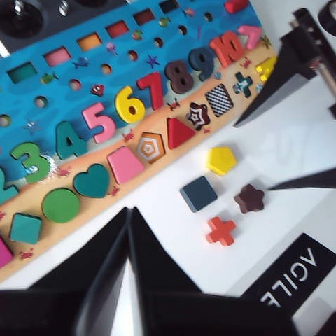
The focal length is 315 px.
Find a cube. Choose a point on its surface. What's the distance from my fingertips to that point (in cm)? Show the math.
Where the fingertips would meet: at (132, 216), depth ≈ 13.7 cm
Cube: at (198, 194), depth ≈ 35.7 cm
Ahead = object depth − fingertip depth = 35.7 − 13.7 = 22.0 cm
Right of the fingertips ≈ 6.5 cm
Down from the fingertips ≈ 0.8 cm
Straight-line distance = √(ahead² + right² + down²) = √(22.0² + 6.5² + 0.8²) = 23.0 cm
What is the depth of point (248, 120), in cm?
30.2
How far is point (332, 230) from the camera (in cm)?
44.0
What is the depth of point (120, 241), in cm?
11.3
